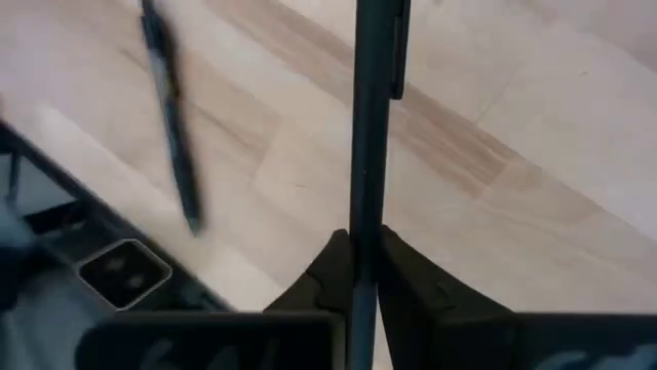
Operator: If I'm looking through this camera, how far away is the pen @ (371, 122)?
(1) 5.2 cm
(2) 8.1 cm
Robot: 2
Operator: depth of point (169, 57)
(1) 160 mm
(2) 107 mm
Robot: 1
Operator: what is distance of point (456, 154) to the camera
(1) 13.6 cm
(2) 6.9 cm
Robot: 1
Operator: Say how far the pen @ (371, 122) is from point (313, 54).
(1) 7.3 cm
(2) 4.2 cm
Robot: 1
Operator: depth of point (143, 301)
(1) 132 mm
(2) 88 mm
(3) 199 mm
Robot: 3
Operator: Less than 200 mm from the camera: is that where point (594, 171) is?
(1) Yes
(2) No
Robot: 1
